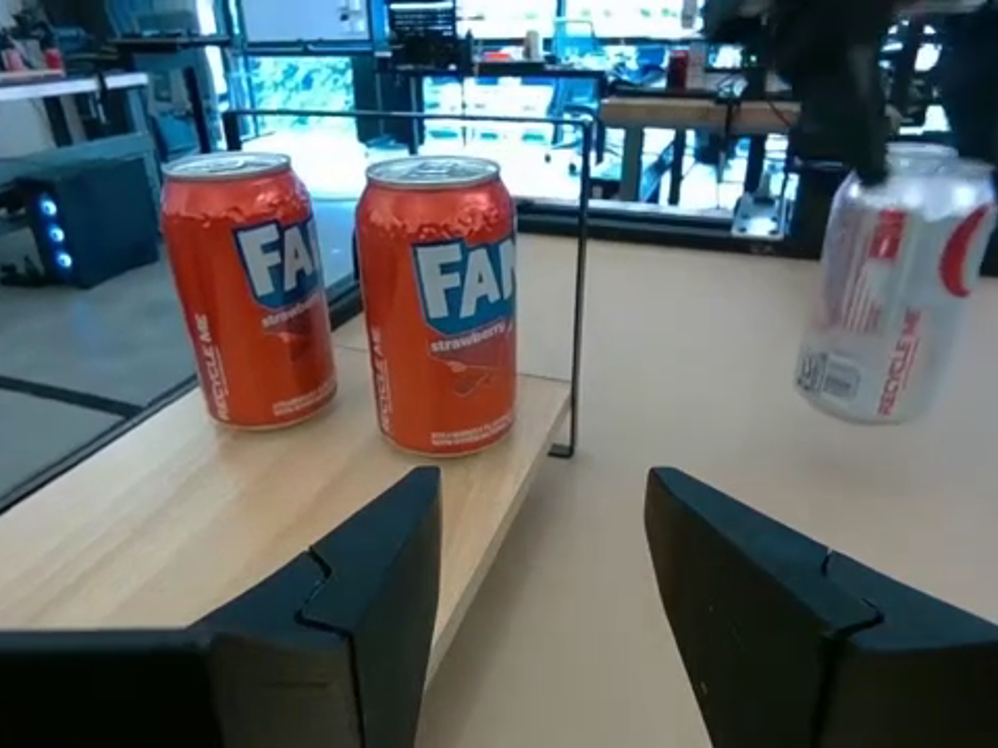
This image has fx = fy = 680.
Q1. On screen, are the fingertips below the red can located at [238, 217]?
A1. Yes.

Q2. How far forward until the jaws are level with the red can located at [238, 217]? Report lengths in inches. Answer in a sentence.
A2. The forward distance from the fingertips along the gripper's axis to the red can located at [238, 217] is 7.4 inches.

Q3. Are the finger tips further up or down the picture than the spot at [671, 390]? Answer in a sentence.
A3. The finger tips are further down in the picture.

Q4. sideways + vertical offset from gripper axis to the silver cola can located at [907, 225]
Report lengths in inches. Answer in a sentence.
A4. The end effector points straight at the silver cola can located at [907, 225] after shifting 6.5 inches right and 0.9 inches up.

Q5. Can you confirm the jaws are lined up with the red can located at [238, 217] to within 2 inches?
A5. no

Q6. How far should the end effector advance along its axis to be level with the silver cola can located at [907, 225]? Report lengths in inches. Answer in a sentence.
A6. Looking down the gripper's axis, the fingertips are behind the silver cola can located at [907, 225] by 7.3 inches.

